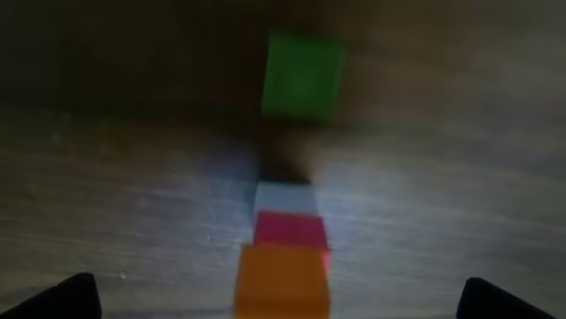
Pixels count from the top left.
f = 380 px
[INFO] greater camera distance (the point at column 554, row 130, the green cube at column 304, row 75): the point at column 554, row 130
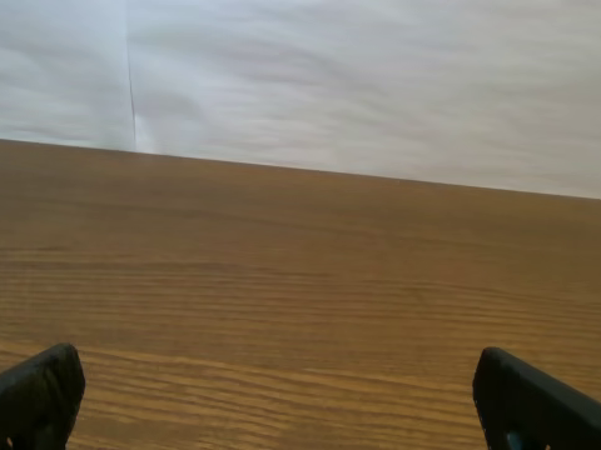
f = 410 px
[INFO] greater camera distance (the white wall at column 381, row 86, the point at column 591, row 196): the point at column 591, row 196
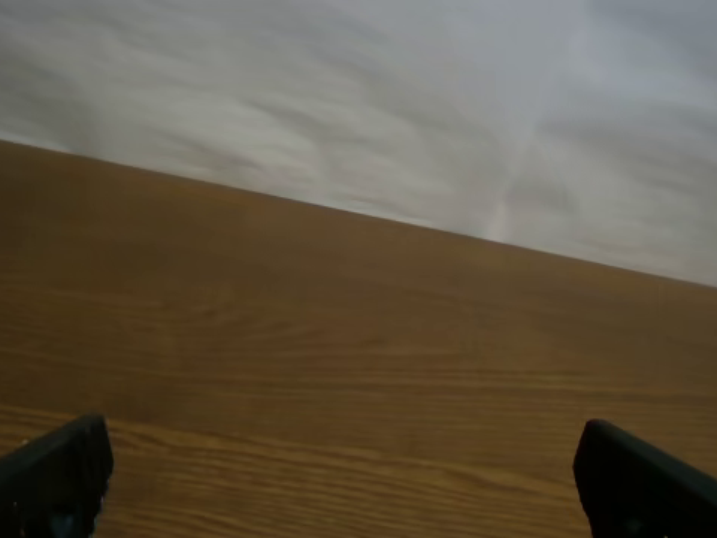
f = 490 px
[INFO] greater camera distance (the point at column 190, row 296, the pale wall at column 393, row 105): the pale wall at column 393, row 105
